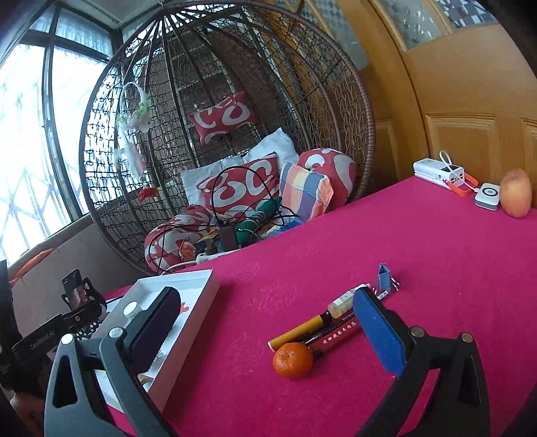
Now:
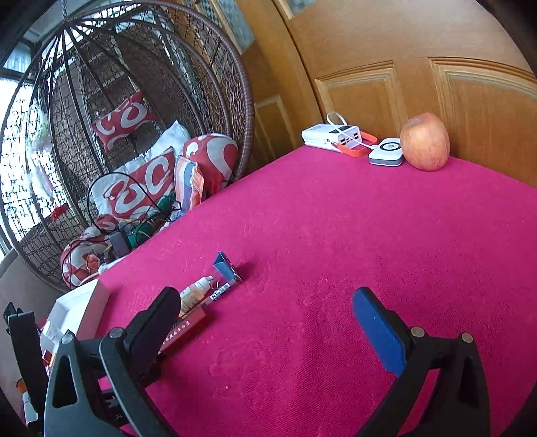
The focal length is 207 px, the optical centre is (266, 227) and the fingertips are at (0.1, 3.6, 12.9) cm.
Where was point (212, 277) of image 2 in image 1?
[371, 284]
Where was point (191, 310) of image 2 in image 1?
[350, 313]
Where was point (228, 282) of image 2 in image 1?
[386, 290]
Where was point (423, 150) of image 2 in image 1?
[515, 201]
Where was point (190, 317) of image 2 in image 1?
[355, 318]
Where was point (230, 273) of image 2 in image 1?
[387, 283]
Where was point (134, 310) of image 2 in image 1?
[265, 308]
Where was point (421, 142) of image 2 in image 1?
[515, 194]
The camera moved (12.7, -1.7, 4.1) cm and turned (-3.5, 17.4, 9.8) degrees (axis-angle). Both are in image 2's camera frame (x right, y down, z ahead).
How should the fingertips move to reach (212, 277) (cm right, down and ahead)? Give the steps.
Same point in image 1: (371, 284)
Lens distortion: too large to triangulate
Estimated depth ≈ 22.6 cm
Right of the camera ≈ -6.1 cm
Down from the camera ≈ 5.7 cm
From the fingertips = (right, down, depth) - fingertips = (-6.1, 5.7, 22.6) - (0.1, 3.6, 12.9) = (-6.2, 2.1, 9.7) cm
Between the fingers? no
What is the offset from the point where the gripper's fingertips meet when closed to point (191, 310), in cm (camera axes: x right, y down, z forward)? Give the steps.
Same point in image 1: (350, 313)
Lens distortion: too large to triangulate
Estimated depth ≈ 20.0 cm
Right of the camera ≈ -8.0 cm
Down from the camera ≈ 9.0 cm
From the fingertips = (right, down, depth) - fingertips = (-8.0, 9.0, 20.0) - (0.1, 3.6, 12.9) = (-8.1, 5.4, 7.1) cm
Between the fingers? no
